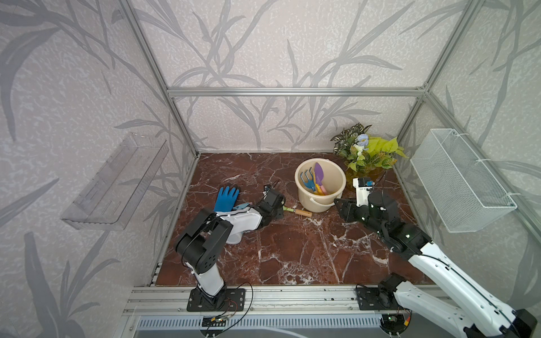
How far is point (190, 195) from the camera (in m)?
1.048
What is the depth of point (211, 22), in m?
0.772
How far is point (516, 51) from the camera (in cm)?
61.0
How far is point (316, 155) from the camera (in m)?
1.220
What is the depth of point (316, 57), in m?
0.873
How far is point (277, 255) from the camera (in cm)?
85.7
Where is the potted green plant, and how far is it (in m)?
(365, 154), 0.922 m
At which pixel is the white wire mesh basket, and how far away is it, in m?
(470, 200), 0.615 m
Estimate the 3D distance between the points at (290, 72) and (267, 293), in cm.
90.8
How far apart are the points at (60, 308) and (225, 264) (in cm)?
45.3
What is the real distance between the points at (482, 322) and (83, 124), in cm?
106.7
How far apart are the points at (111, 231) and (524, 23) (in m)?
1.410
